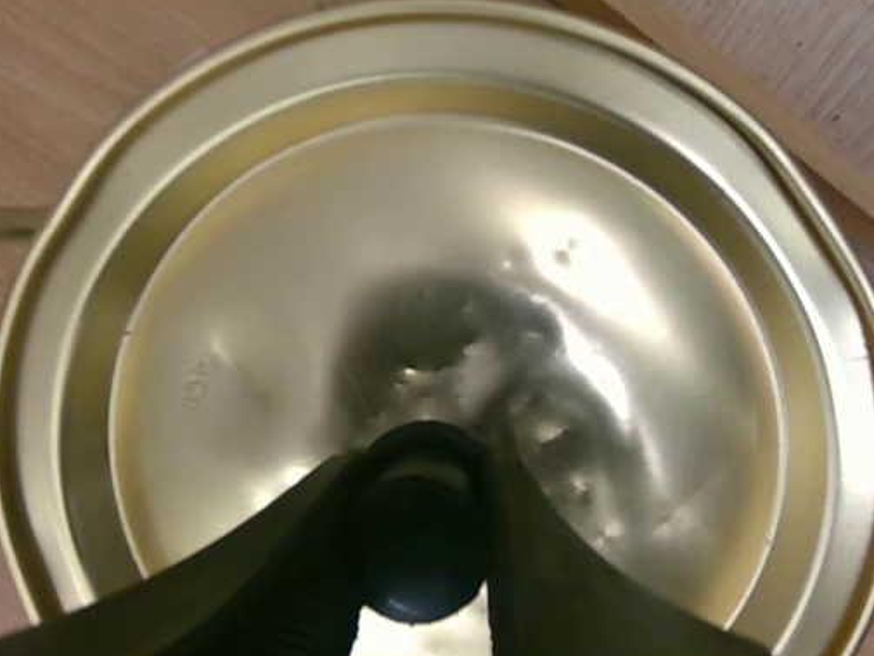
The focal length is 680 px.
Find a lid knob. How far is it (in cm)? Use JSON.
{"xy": [426, 546], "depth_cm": 10.4}
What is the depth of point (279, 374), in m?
0.132
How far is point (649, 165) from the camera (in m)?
0.120
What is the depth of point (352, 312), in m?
0.130
